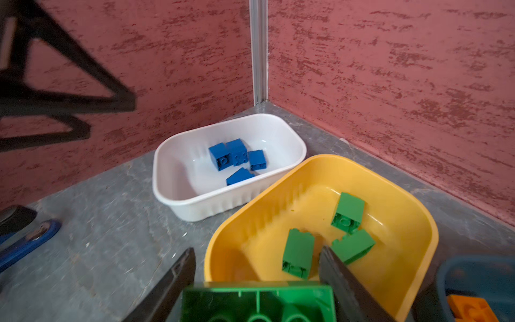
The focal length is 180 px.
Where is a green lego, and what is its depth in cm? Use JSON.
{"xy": [297, 256], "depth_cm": 20.9}
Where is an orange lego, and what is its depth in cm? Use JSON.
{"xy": [464, 304], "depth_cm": 18.4}
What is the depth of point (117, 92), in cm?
14.1
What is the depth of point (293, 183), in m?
0.273
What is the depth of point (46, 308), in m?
0.216
